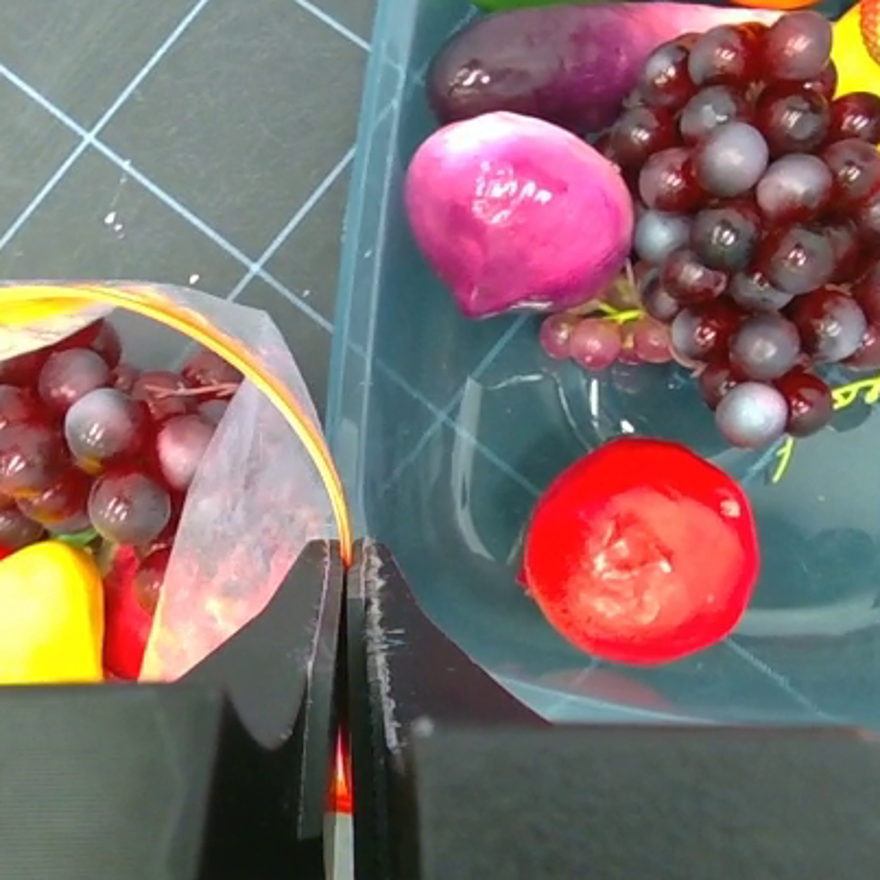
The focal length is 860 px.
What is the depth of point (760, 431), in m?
0.259
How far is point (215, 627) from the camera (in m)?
0.193
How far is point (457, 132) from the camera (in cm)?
27.6
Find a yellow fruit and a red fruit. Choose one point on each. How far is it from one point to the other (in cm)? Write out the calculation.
Yellow fruit: at (861, 75), depth ≈ 26.7 cm
Red fruit: at (643, 555), depth ≈ 26.4 cm
Offset in the image plane ≈ 16.7 cm
Depth offset = 26.7 − 26.4 = 0.3 cm
Straight-line distance = √(offset in the image plane² + depth offset²) = √(16.7² + 0.3²) = 16.7 cm
